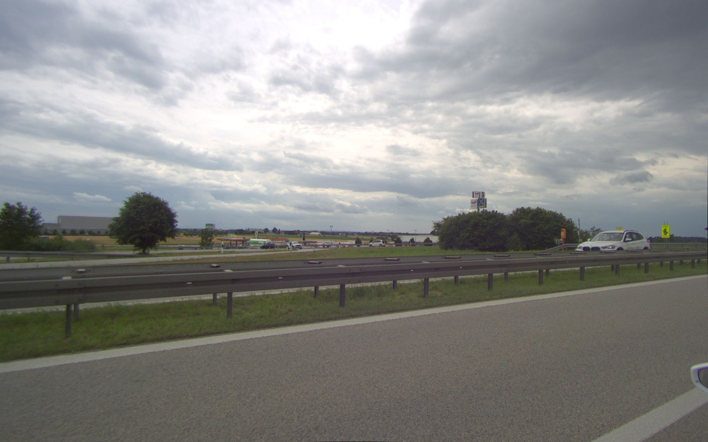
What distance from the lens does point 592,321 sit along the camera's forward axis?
5713 millimetres

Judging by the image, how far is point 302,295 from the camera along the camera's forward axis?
6874 mm

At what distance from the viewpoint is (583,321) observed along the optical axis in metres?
5.70

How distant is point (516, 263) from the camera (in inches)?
341

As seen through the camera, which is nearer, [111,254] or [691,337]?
[691,337]

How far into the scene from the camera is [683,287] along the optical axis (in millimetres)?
9215

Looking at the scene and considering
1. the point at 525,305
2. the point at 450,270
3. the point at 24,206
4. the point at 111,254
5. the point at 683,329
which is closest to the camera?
the point at 683,329

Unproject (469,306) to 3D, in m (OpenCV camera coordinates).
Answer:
(2.03, 1.44, 6.54)

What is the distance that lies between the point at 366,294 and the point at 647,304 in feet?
17.8

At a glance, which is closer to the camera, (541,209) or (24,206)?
(541,209)

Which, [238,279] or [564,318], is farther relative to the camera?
[564,318]

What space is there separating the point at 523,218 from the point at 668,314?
141 ft

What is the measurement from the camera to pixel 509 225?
48451mm

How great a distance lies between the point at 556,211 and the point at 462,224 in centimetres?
1236

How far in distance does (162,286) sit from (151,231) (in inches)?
1766

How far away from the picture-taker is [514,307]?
6604mm

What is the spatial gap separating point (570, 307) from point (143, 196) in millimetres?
47648

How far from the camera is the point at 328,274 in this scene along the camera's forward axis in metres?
6.22

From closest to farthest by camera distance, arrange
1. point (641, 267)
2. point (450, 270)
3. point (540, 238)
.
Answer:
point (450, 270), point (641, 267), point (540, 238)

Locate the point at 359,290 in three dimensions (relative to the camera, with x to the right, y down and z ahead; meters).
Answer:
(0.06, 1.35, 7.67)

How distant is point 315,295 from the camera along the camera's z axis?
7351 mm

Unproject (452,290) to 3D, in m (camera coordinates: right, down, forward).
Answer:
(2.15, 1.43, 8.16)

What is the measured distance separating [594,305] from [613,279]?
14.0ft
